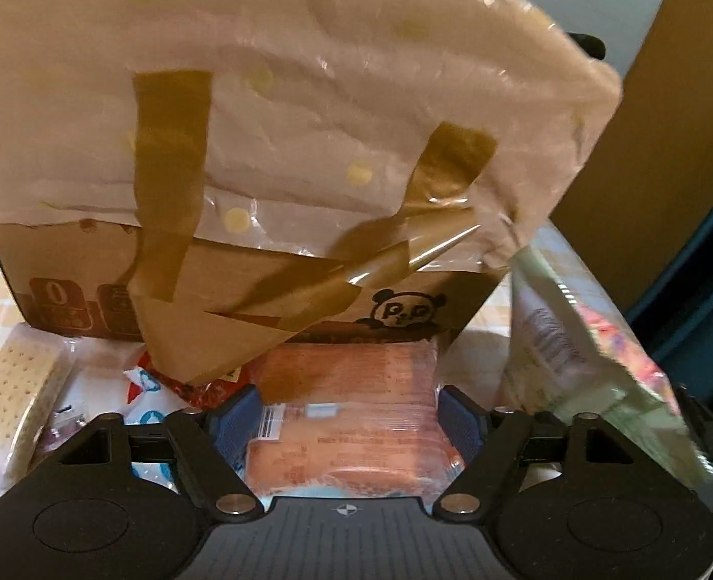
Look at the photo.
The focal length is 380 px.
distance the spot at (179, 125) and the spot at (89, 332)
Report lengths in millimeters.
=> Estimated: 146 mm.
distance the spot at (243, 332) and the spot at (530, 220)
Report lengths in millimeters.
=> Estimated: 152 mm.
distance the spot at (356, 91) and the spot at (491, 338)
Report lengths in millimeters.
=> Estimated: 240 mm.
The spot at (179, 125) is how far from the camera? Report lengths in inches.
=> Close to 4.6 in.
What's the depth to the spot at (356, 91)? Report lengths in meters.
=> I'd say 0.122 m.
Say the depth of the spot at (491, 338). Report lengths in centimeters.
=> Close to 30.4 cm.
